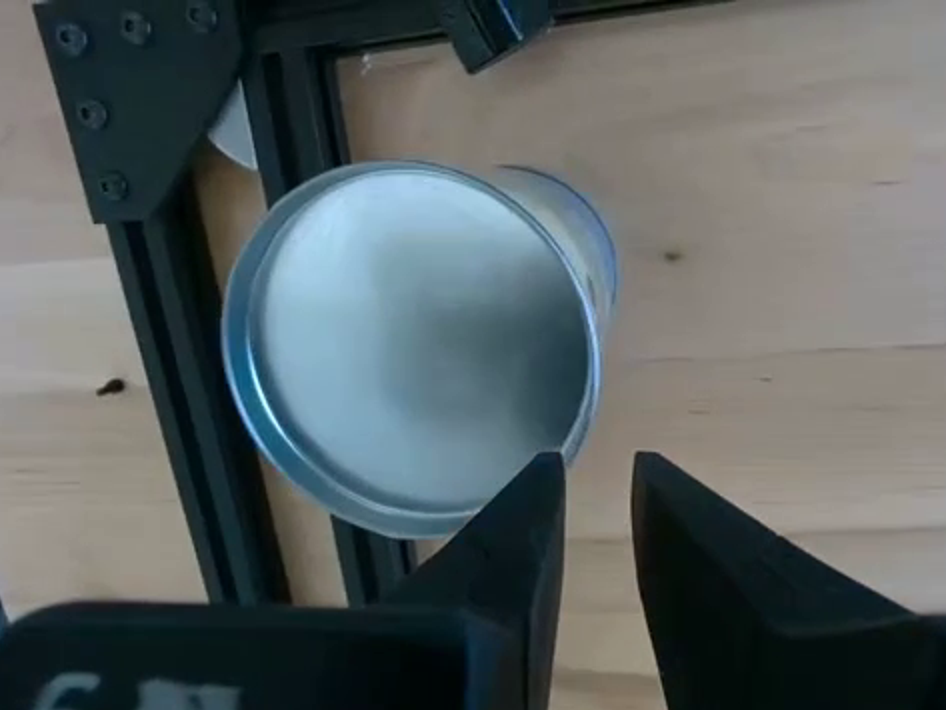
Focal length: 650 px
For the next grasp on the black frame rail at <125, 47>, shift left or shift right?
That's left.
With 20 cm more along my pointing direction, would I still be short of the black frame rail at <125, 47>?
no
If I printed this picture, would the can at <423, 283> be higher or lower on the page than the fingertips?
In the picture, the can at <423, 283> appears higher than the fingertips.
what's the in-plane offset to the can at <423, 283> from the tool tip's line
That's 3 cm left and 3 cm up.
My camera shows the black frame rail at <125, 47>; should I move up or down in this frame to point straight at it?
The gripper should go up.
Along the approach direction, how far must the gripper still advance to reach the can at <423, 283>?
2 cm.
